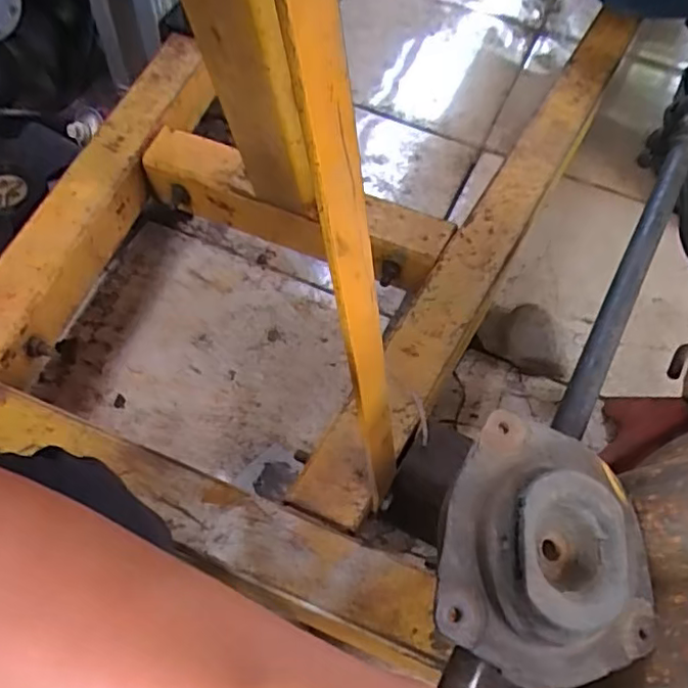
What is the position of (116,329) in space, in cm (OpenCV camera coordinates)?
(-29.2, -1.7, 82.0)

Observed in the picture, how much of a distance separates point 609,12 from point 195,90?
0.564m

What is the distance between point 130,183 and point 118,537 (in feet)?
2.079

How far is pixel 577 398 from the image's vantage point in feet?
1.380

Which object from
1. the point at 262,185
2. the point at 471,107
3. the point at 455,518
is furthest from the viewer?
the point at 471,107

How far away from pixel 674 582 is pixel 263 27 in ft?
1.483

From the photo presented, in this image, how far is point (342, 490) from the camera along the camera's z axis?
57.2 centimetres

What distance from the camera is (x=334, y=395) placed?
2.640ft

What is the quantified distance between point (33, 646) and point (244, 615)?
0.065m

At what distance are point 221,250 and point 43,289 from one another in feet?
0.926

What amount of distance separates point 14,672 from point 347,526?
0.400 meters

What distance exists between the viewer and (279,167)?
25.66 inches

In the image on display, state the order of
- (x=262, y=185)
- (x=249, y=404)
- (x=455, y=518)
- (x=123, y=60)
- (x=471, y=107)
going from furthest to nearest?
(x=471, y=107) → (x=123, y=60) → (x=249, y=404) → (x=262, y=185) → (x=455, y=518)

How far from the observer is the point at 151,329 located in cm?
81.6

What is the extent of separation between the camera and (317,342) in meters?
0.843

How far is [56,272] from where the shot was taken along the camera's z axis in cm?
66.4

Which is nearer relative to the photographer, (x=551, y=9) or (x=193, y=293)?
(x=193, y=293)

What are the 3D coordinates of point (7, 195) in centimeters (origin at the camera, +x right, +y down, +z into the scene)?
(-42.9, -18.8, 82.9)

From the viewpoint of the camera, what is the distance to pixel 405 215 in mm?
744

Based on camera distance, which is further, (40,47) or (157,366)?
(40,47)

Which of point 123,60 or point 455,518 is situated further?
point 123,60

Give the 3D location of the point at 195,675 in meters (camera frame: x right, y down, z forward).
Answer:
(-0.045, 0.102, 0.189)

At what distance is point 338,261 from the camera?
33.0 centimetres
